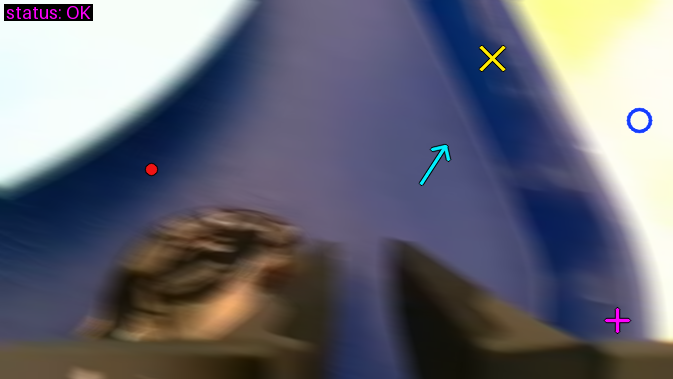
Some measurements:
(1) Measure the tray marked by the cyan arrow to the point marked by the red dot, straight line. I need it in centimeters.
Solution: 10.0 centimeters
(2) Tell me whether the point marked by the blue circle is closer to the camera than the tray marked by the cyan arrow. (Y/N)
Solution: N
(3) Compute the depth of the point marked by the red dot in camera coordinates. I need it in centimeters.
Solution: 12.0 centimeters
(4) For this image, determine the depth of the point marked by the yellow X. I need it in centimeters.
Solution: 14.6 centimeters
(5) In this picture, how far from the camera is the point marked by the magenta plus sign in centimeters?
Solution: 12.0 centimeters
